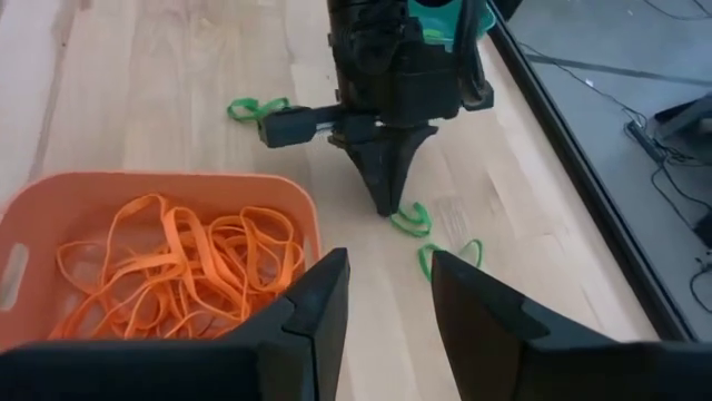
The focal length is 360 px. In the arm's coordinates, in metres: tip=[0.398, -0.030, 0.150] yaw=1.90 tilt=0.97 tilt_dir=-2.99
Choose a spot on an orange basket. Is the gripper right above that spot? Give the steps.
Orange basket: at (60, 212)
Where the gripper would land: (313, 358)
Gap right in the picture ≈ -0.154 m
Gap up in the picture ≈ 0.059 m
Picture right, in the arm's axes = (cos(yaw), sin(yaw)) = (cos(1.90), sin(1.90)) = (-0.323, 0.946)
Picture up, in the arm's axes = (-sin(yaw), cos(yaw)) = (-0.946, -0.323)
Move = gap right × picture right + gap up × picture up = -0.154 × (-0.323, 0.946) + 0.059 × (-0.946, -0.323) = (-0.006, -0.165) m
New position = tip + move = (0.398, -0.030) + (-0.006, -0.165) = (0.392, -0.195) m
Distance to move = √((-0.006)² + (-0.165)²) = 0.165 m
Lined up (within 0.02 m)? 0.165 ≥ 0.02, so no
